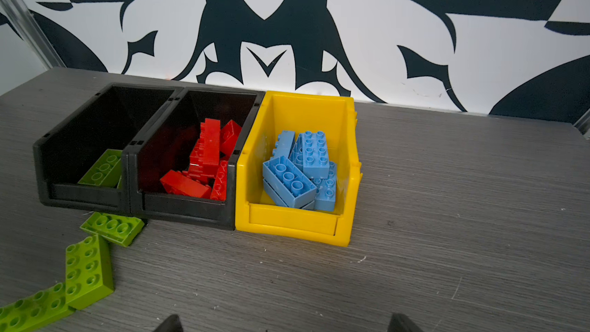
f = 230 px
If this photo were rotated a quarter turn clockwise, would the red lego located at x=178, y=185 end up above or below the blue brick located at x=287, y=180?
Above.

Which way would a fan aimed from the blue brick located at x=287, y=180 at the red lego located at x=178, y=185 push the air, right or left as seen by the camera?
Left.

